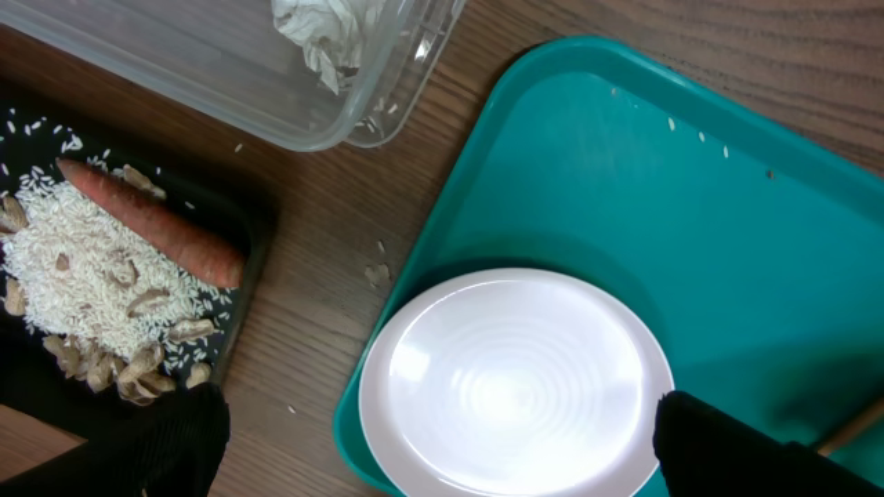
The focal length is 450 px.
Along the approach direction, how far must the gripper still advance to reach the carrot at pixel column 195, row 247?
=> 15.4 cm
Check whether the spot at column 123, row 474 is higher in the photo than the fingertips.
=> no
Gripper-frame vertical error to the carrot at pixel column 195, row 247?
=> down by 3.7 cm
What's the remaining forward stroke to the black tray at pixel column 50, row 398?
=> 15.8 cm
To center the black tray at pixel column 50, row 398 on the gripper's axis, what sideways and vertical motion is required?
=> left by 27.1 cm, down by 15.4 cm
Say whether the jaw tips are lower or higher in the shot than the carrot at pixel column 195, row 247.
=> lower
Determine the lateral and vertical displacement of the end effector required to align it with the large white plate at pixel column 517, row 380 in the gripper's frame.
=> right by 4.7 cm, down by 12.8 cm
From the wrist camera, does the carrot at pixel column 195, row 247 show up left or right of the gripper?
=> left
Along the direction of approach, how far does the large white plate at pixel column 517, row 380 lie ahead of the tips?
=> 14.9 cm
